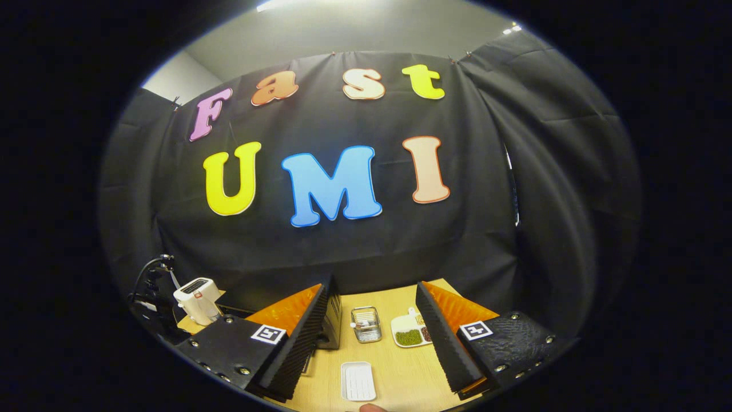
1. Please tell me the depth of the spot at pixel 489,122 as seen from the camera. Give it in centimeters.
60.6
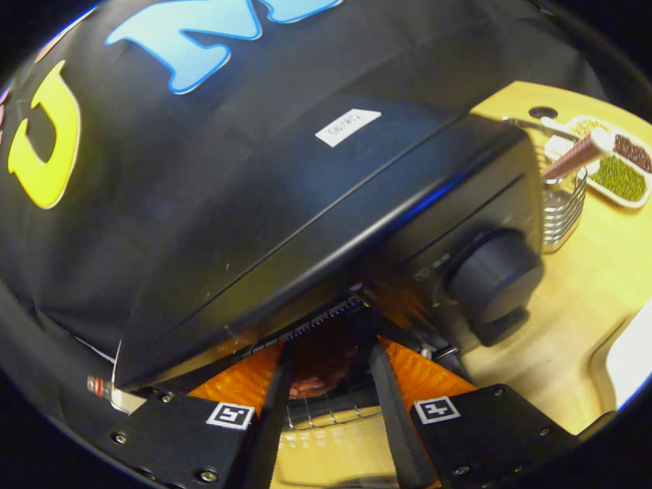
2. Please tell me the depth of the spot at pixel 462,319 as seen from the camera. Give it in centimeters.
11.0
